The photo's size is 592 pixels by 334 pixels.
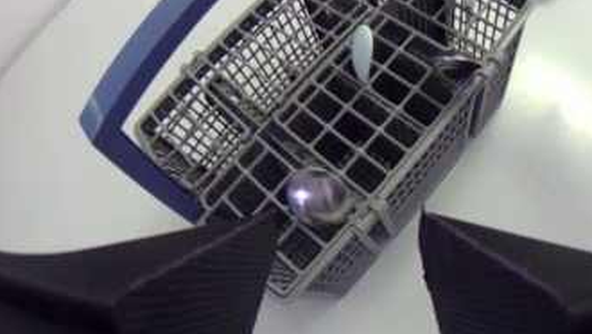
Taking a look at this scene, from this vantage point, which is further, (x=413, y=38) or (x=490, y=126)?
(x=490, y=126)

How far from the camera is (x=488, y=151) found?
0.29 metres

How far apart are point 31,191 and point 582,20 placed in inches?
25.23

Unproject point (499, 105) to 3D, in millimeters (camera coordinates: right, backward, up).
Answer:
(160, -290, 47)

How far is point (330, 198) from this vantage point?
179 mm

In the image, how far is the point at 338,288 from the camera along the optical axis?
26.0cm

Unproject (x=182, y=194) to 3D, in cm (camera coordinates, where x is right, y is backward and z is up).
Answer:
(-5.5, -19.0, -1.4)

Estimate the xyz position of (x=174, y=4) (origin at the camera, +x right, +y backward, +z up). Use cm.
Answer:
(-4.3, -12.9, 5.4)

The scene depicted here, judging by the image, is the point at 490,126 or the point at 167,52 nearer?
the point at 167,52

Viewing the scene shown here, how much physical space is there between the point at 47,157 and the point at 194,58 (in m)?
0.32

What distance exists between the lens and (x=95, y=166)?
0.41 m

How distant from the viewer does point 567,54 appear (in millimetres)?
291

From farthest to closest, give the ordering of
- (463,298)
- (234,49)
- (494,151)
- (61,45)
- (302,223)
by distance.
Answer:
(61,45)
(494,151)
(234,49)
(302,223)
(463,298)

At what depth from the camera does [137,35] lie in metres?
0.13

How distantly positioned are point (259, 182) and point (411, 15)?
0.13m

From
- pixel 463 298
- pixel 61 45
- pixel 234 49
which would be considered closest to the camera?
pixel 463 298

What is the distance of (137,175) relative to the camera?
0.525ft

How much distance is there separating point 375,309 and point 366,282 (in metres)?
0.02

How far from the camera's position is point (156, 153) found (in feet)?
0.76

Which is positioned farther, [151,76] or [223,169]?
[223,169]

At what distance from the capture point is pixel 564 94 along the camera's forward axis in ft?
0.92

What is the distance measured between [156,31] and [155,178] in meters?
0.07

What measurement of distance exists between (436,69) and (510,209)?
0.465ft
